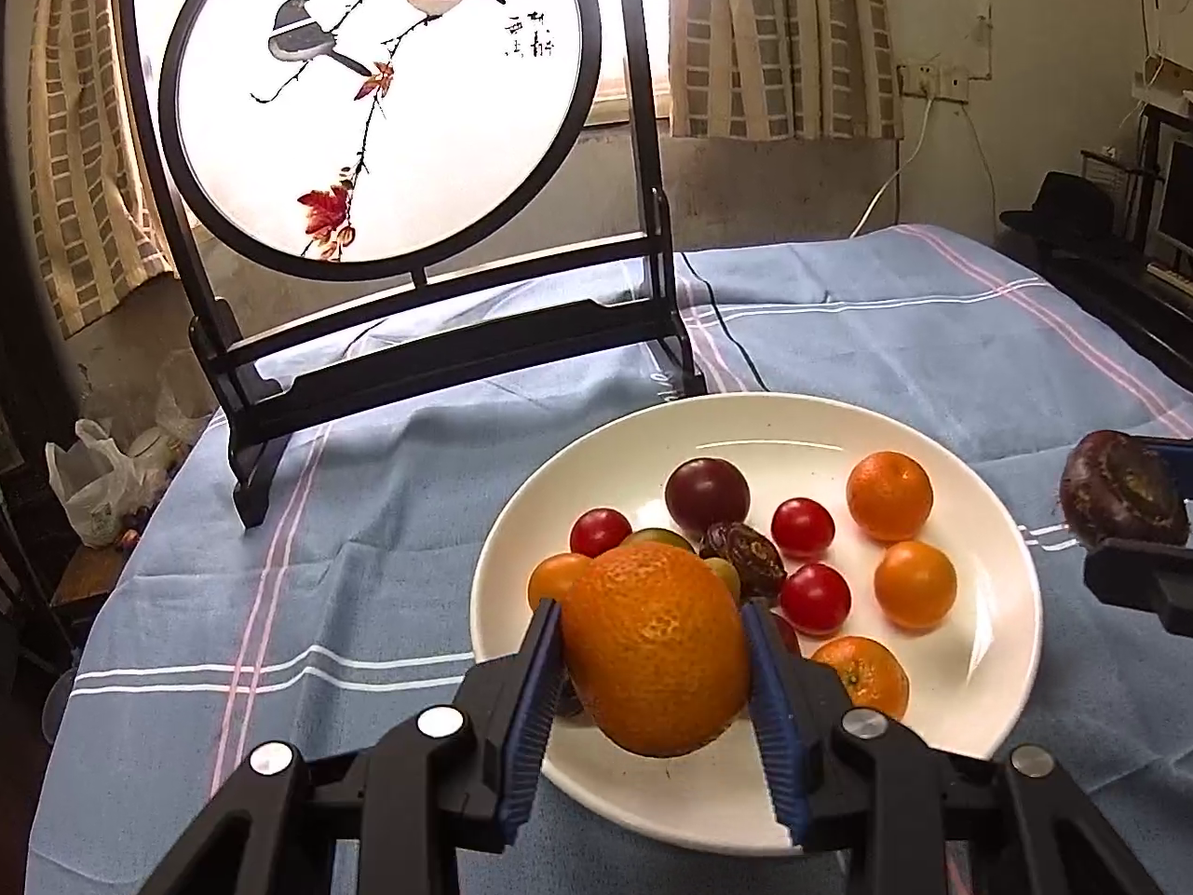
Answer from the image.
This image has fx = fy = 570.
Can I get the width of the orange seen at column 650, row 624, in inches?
1.3 inches or so.
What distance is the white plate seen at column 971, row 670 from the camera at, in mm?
I'd say 208 millimeters.
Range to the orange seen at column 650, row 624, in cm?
Estimated at 9.9 centimeters.
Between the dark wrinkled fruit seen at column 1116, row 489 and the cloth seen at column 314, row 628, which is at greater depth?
My answer is the cloth.
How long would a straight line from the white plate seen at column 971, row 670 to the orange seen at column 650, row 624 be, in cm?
My estimate is 18.5 centimeters.
